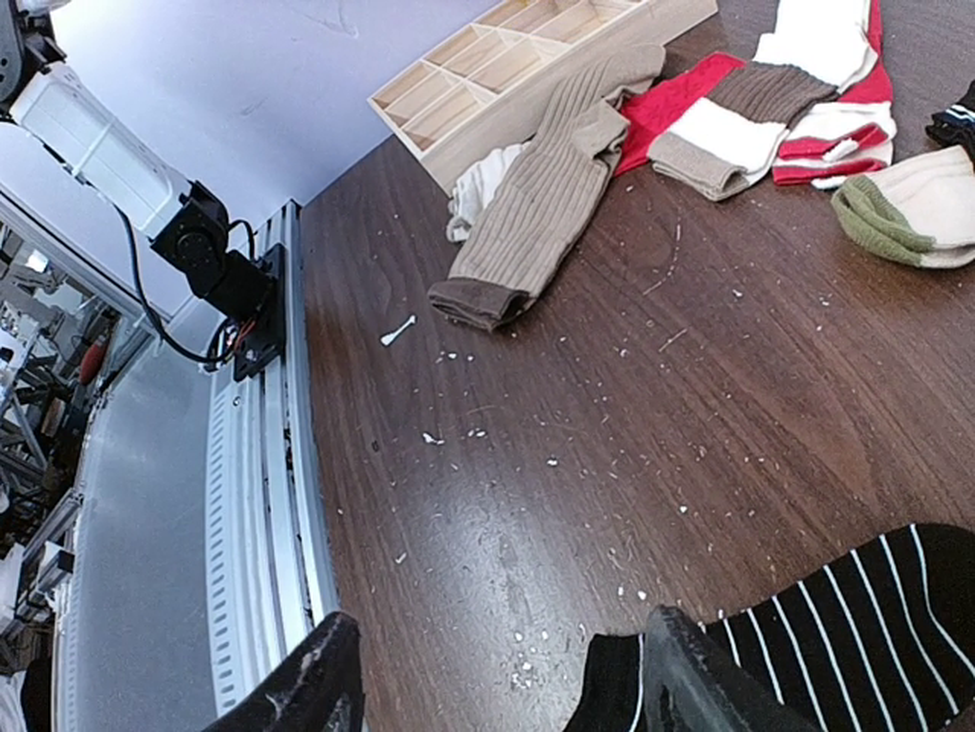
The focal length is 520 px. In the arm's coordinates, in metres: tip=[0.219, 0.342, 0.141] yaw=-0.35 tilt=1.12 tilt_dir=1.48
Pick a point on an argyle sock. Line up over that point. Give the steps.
Argyle sock: at (864, 647)
Spot straight below the gripper: (654, 659)
Error right in the image ≈ 0.084 m
Error up in the image ≈ -0.015 m (measured in the arm's xy plane; from this camera angle, the point appears above the landing spot)
Image right, in the arm's axes = (cos(yaw), sin(yaw)) = (cos(-0.35), sin(-0.35)) = (0.939, -0.343)
Image up, in the arm's axes = (-sin(yaw), cos(yaw)) = (0.343, 0.939)
Move = error right × image right + error up × image up = 0.084 × (0.939, -0.343) + (-0.015) × (0.343, 0.939) = (0.074, -0.043) m
Goal = tip + move = (0.219, 0.342) + (0.074, -0.043) = (0.293, 0.299) m
Length of the move = √(0.074² + (-0.043)²) = 0.086 m
Lined up before moving (within 0.02 m)? 0.086 ≥ 0.02, so no
